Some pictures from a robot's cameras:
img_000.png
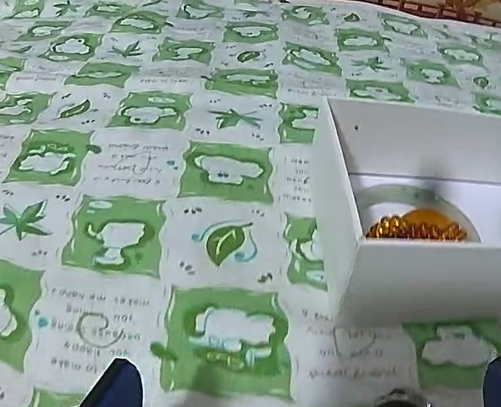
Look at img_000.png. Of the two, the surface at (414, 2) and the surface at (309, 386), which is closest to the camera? The surface at (309, 386).
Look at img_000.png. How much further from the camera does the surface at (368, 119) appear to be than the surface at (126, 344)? 62 mm.
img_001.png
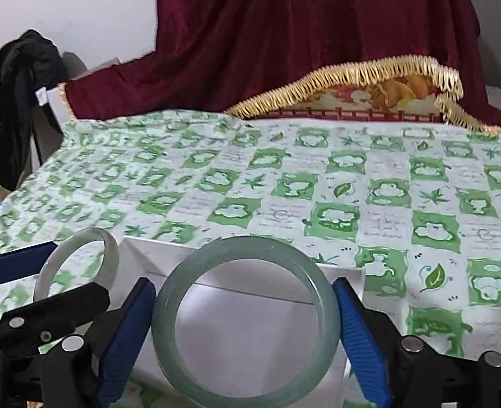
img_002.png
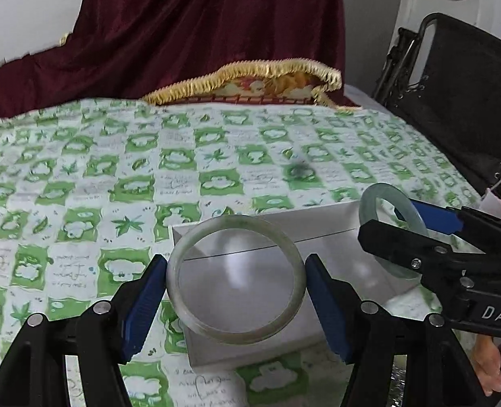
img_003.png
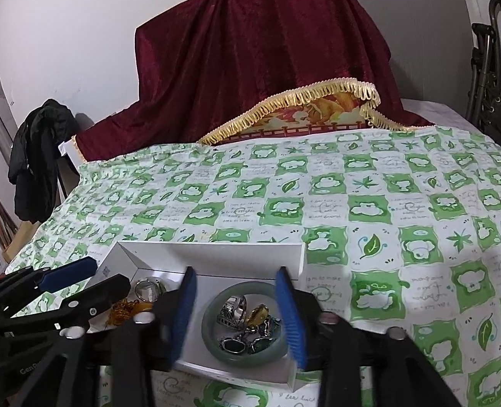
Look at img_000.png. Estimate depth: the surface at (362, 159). 235 mm.
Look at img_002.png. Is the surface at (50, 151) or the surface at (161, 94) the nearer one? The surface at (50, 151).
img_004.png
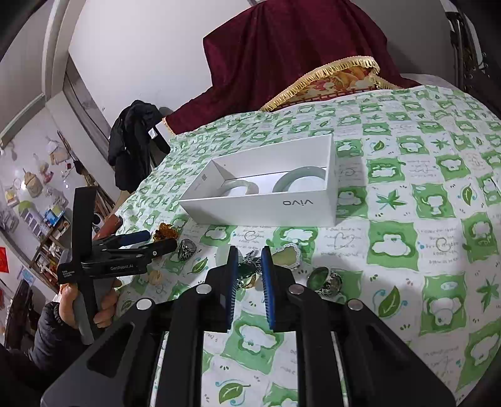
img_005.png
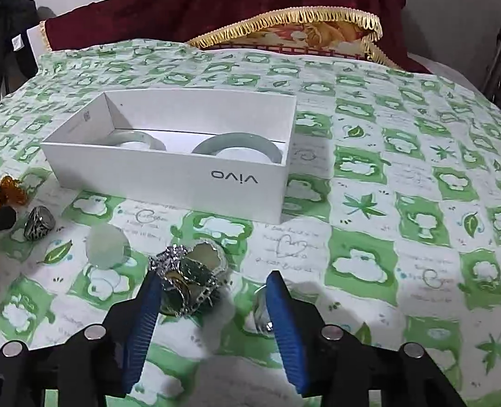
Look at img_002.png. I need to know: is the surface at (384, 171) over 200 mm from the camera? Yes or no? Yes.
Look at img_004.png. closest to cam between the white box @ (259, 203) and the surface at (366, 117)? The white box @ (259, 203).
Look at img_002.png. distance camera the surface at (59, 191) 213 mm.
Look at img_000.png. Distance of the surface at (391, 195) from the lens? 223 mm.
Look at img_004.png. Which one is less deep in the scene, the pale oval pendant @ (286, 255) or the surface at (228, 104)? The pale oval pendant @ (286, 255).
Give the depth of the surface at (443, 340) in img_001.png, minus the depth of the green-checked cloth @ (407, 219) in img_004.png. 32 mm.
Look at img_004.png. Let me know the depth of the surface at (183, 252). 219 mm.
